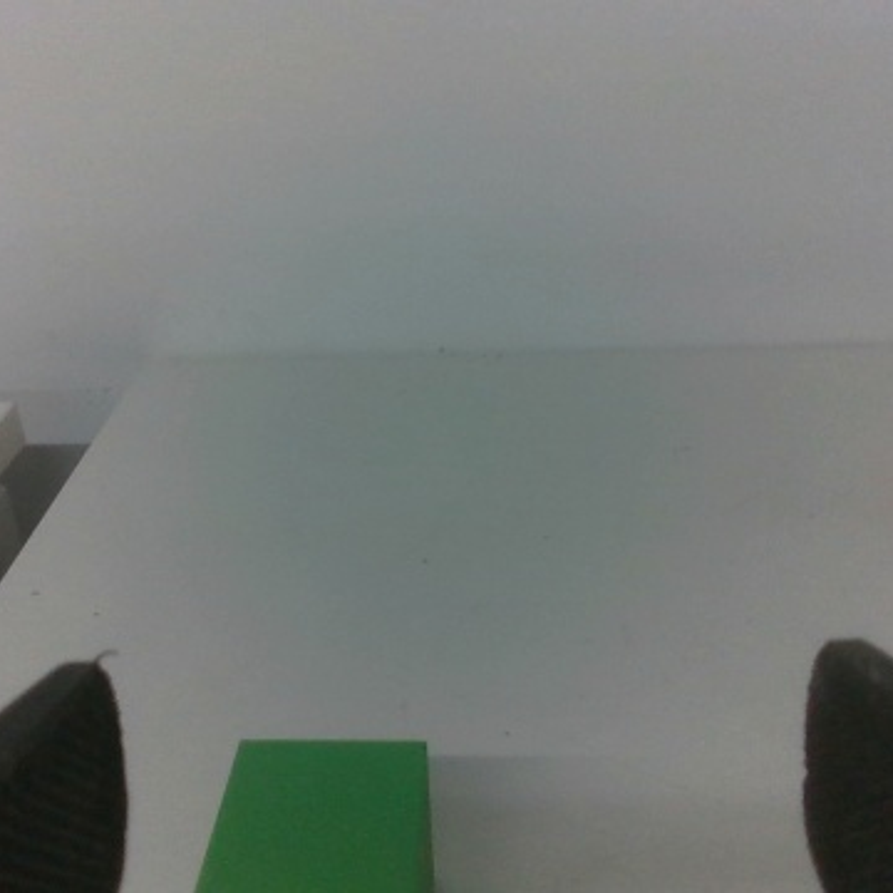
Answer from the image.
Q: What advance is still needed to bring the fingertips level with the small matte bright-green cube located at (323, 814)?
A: 4.8 inches
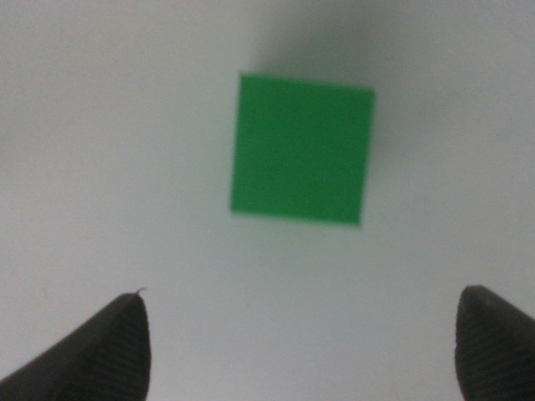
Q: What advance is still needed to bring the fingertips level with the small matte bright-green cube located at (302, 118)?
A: 3.0 inches
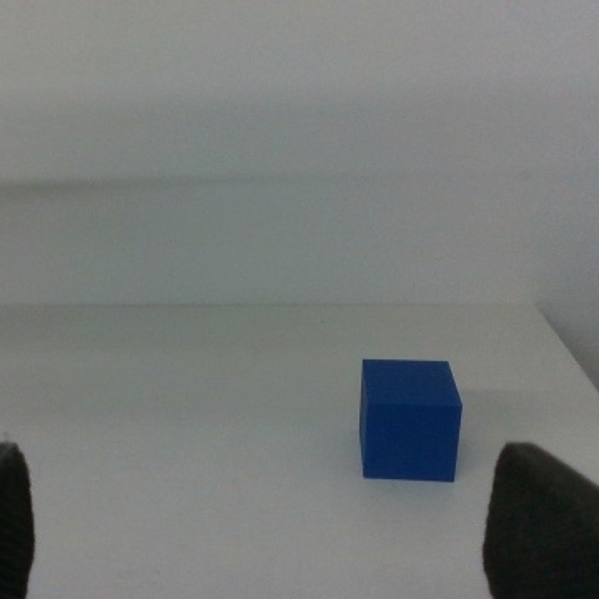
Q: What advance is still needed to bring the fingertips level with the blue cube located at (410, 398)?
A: 10.7 inches
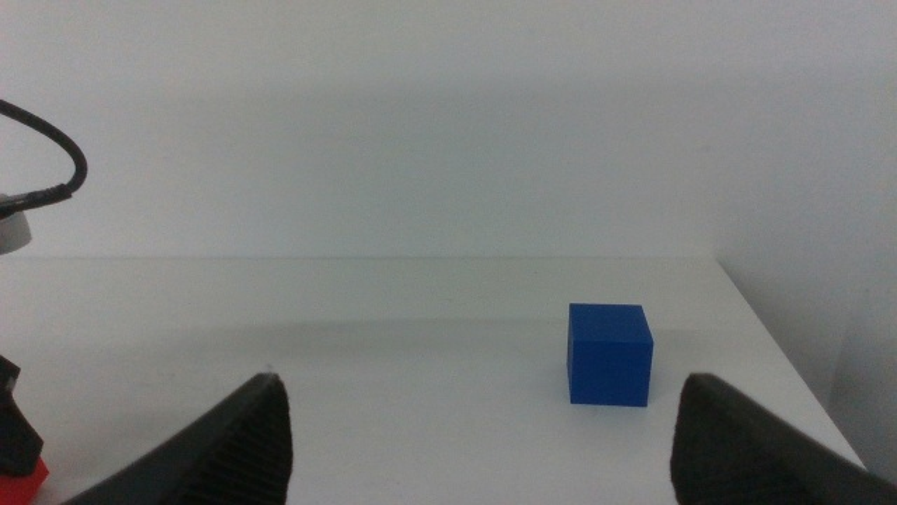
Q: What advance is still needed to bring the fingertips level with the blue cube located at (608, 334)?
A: 10.8 inches
